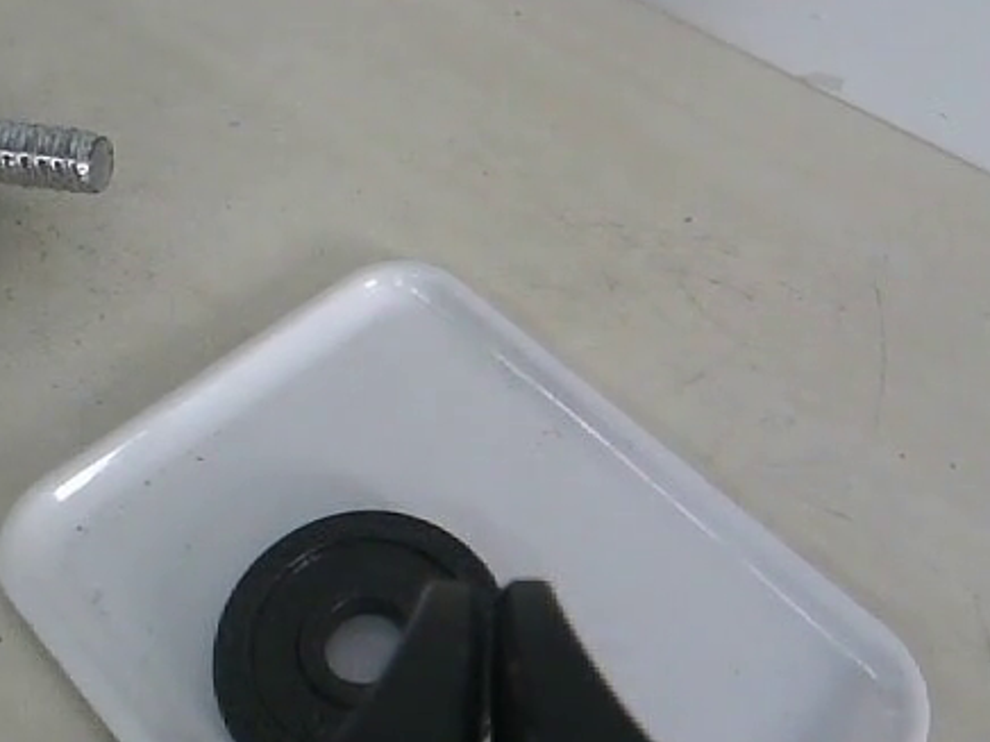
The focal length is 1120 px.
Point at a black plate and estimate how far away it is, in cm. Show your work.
Position in the image: (294, 659)
Opposite edges: (226, 720), (422, 522)
Span in the image = sqrt((422 - 226)**2 + (720 - 522)**2) = 279 px
Real span ~ 8.7 cm
Depth = focal length * real span / span in the image = 1120 * 8.7 / 279 = 34.9 cm
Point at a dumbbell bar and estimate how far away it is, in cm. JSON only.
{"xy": [10, 148], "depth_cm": 41.8}
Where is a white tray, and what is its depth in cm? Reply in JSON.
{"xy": [691, 613], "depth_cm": 37.7}
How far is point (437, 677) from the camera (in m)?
0.09
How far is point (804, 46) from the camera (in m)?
0.54
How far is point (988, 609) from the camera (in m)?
0.39
